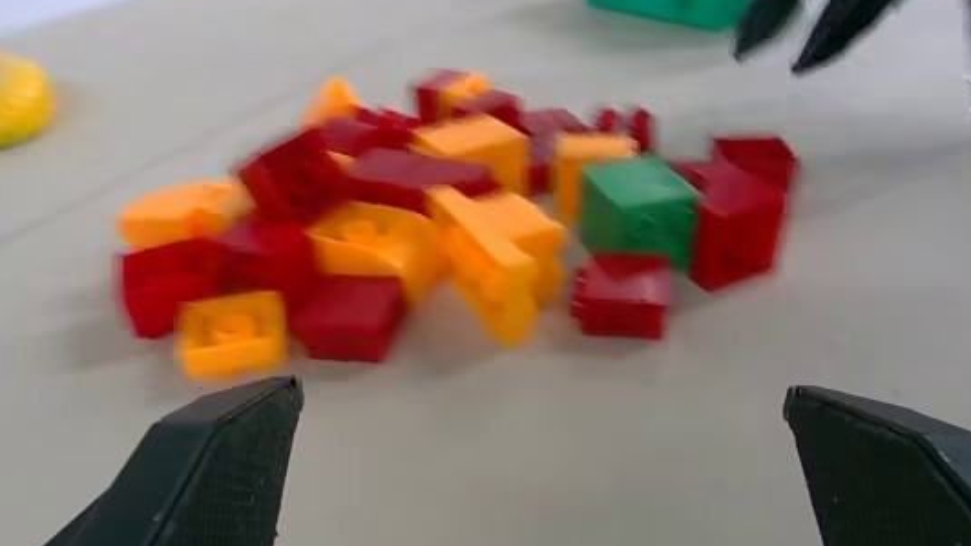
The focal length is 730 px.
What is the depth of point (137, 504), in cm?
6.4
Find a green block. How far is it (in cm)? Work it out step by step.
Pixel: (637, 205)
Edge pixels: (585, 199), (696, 219)
Apparent span = √((696 - 585)² + (219 - 199)²) = 113 px
Physical span ≈ 4.2 cm
Depth = focal length × physical span / apparent span = 730 × 4.2 / 113 = 27.1 cm
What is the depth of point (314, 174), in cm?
26.4
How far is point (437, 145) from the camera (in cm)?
30.2
